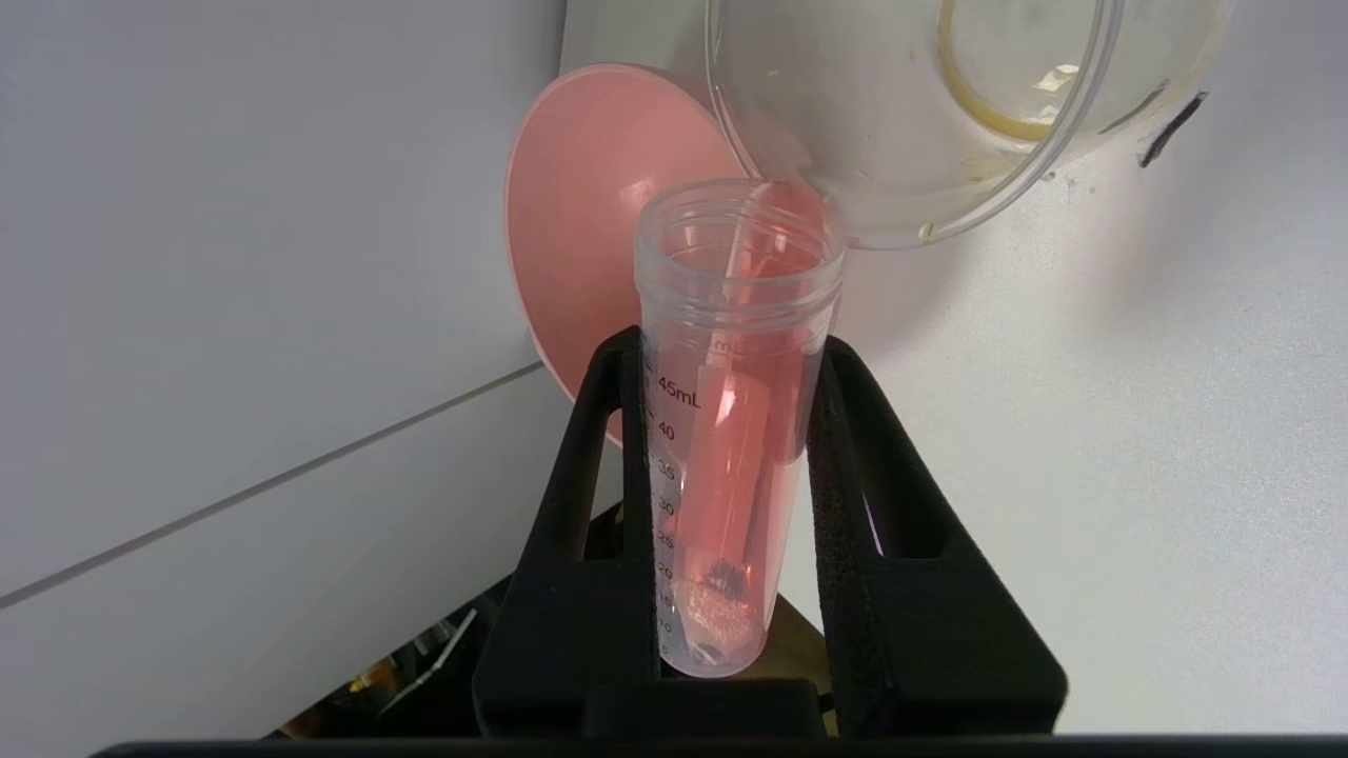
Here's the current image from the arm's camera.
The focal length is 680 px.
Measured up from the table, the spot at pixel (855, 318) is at 0.0 cm.
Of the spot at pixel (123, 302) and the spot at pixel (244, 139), the spot at pixel (123, 302) is higher.
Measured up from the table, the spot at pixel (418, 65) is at 8.4 cm.
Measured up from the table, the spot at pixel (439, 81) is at 7.4 cm.
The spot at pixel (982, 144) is 0.0 cm above the table.
